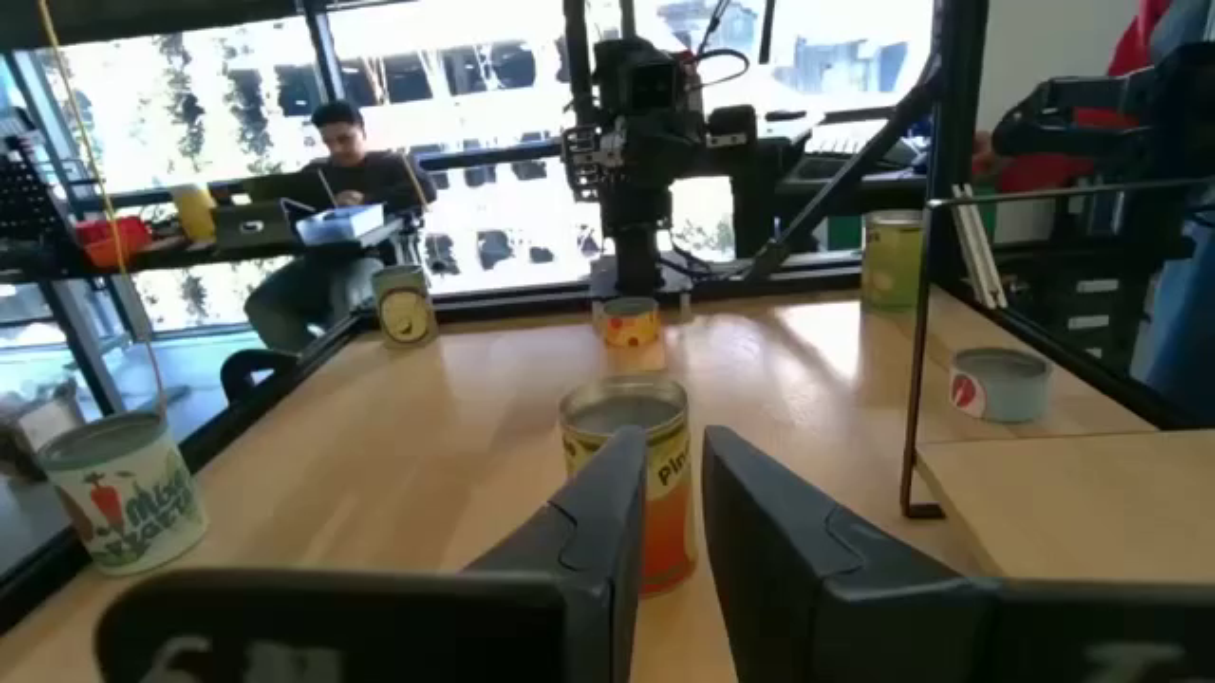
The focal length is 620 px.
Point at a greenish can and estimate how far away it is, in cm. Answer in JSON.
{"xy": [893, 226], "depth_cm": 61.9}
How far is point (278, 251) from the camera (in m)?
1.95
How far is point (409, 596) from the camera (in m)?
0.04
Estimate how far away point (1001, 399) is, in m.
0.43
